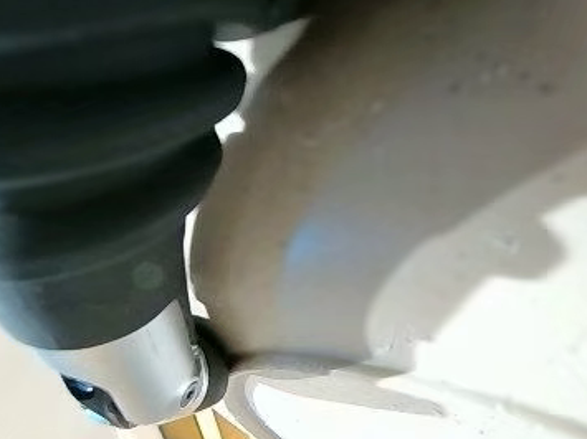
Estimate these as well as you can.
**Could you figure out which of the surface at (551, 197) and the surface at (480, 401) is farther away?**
surface at (480, 401)

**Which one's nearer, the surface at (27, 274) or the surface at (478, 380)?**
surface at (27, 274)

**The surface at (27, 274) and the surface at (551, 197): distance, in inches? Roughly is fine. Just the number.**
3

